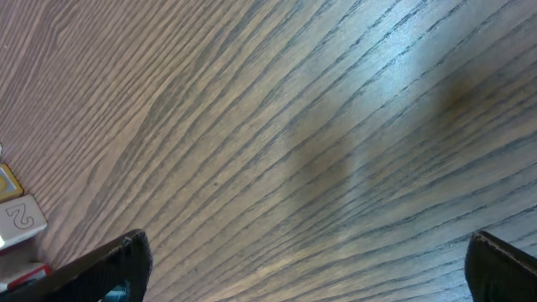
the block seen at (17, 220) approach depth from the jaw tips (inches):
4.9
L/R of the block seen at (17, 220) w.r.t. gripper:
left
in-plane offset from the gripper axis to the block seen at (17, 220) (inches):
left: 8.8 / down: 3.8
